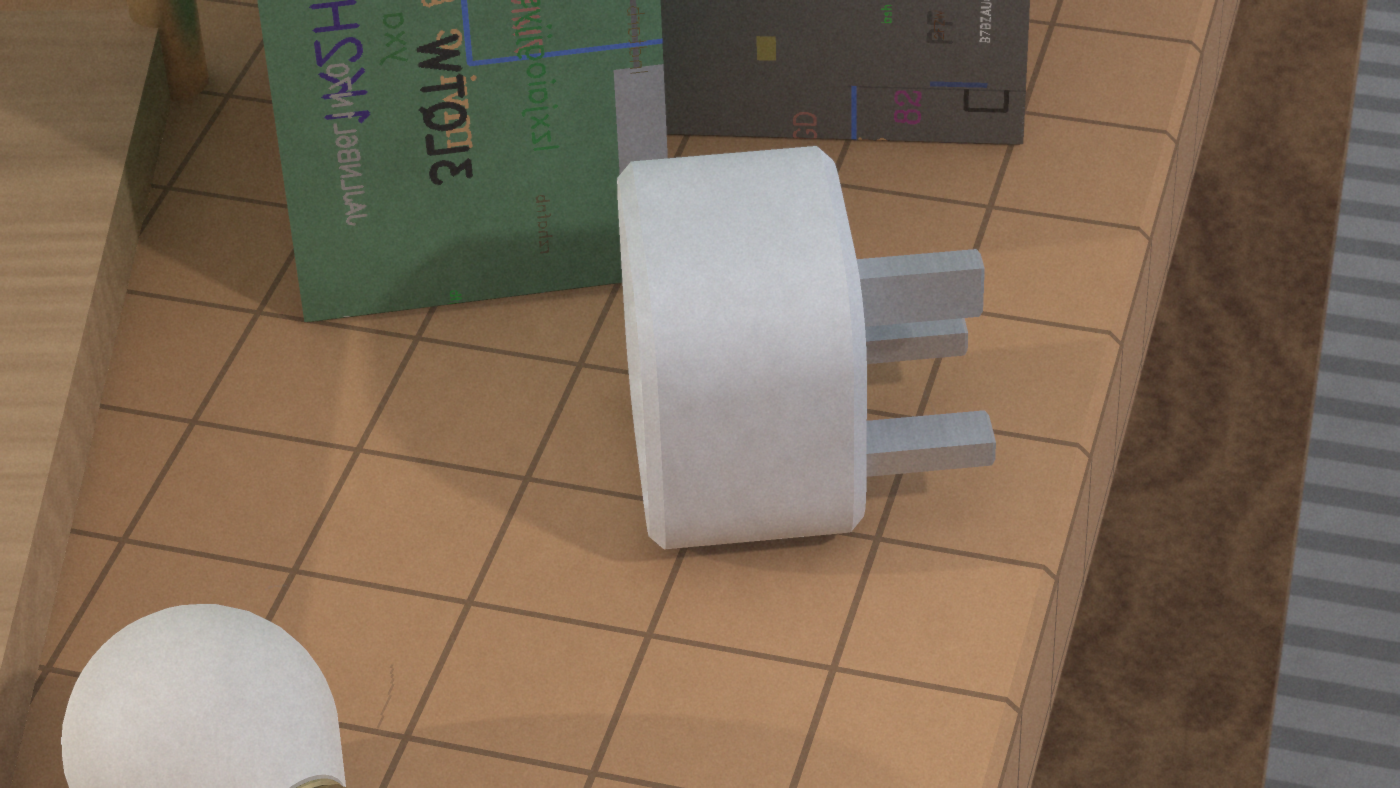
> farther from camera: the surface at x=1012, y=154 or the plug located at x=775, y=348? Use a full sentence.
Depth comparison of the surface at x=1012, y=154 and the plug located at x=775, y=348: the farther is the surface at x=1012, y=154.
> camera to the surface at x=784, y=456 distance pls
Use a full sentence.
Measured from the camera, the surface at x=784, y=456 is 397 millimetres away.
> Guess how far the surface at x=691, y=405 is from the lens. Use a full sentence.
The camera sees the surface at x=691, y=405 at a depth of 390 millimetres.
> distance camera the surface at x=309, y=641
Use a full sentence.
As far as I can tell, the surface at x=309, y=641 is 406 millimetres from the camera.
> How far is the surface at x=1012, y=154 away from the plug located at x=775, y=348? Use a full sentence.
The 3D distance between the surface at x=1012, y=154 and the plug located at x=775, y=348 comes to 103 millimetres.
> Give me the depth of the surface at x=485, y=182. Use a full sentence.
In camera coordinates, the surface at x=485, y=182 has a depth of 441 millimetres.
